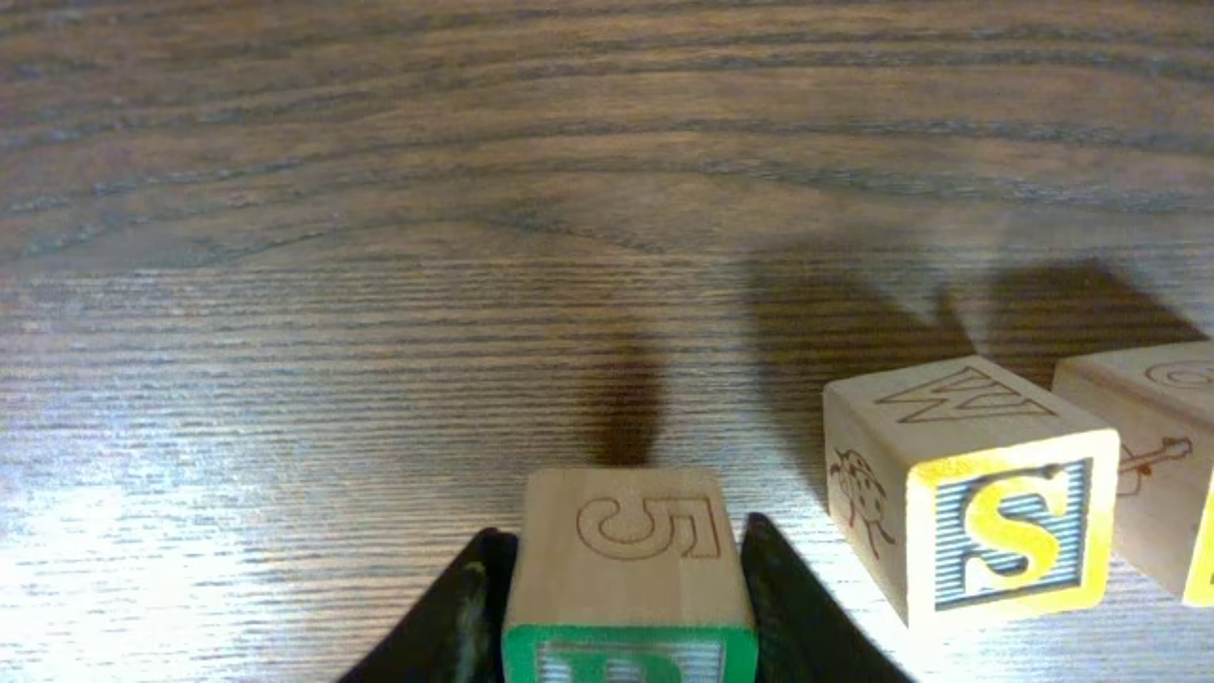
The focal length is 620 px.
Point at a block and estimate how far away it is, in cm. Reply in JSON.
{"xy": [630, 600], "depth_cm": 7.8}
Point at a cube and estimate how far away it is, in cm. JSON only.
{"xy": [1144, 387], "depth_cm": 9.8}
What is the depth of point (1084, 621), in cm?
13.2
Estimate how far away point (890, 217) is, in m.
0.10
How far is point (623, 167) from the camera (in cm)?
10.0
